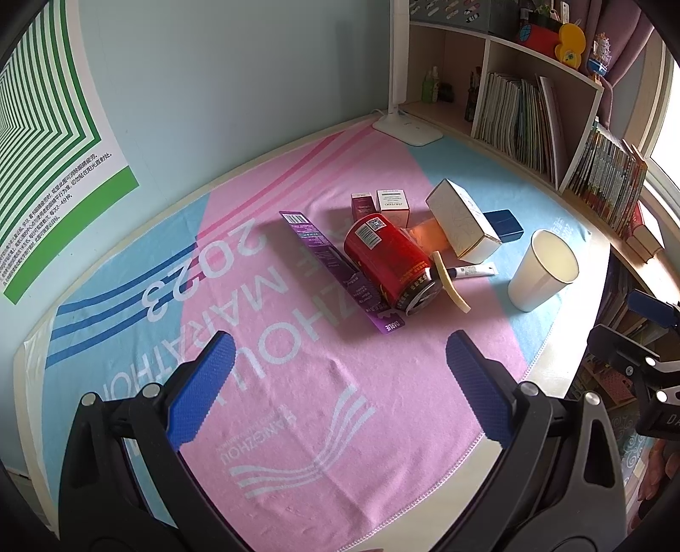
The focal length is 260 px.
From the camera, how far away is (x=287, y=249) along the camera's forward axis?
1.180ft

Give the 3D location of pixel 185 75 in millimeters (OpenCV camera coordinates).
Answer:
(-284, -346, 318)

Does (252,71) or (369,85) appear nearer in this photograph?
(252,71)

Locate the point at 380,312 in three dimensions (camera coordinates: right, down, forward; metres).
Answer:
(0.042, 0.050, 0.277)

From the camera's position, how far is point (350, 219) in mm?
385

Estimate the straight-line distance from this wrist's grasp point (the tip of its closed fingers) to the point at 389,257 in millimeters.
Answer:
149

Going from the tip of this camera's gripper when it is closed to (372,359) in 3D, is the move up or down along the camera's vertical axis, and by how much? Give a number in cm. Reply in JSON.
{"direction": "down", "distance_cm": 6.4}

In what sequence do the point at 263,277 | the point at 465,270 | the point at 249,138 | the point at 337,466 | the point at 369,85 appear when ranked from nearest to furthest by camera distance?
the point at 337,466, the point at 465,270, the point at 263,277, the point at 249,138, the point at 369,85

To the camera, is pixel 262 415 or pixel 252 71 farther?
pixel 252 71

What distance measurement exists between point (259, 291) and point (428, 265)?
0.205 metres

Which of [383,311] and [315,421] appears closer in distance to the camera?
[315,421]

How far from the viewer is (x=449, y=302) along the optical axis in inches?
11.65

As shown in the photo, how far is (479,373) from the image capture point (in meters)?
0.079

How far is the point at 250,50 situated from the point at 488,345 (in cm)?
62.7

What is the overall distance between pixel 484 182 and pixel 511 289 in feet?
0.819

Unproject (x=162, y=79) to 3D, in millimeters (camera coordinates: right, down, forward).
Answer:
(-318, -331, 294)

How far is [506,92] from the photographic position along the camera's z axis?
1.333 ft

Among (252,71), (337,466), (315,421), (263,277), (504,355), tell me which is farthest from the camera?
(252,71)

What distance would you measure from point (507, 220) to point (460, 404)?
0.916 ft

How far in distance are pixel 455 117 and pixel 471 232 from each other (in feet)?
1.800

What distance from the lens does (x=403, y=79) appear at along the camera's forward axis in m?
0.478

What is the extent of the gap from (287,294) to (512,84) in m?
0.620

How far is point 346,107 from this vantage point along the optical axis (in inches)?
23.45

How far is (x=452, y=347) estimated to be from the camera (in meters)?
0.105

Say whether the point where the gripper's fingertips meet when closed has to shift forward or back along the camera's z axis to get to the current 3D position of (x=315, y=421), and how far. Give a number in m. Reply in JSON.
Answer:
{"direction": "forward", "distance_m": 0.096}

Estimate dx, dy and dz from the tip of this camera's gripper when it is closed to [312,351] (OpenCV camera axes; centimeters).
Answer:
(-3.1, 5.8, 14.1)

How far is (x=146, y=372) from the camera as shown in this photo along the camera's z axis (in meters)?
0.252
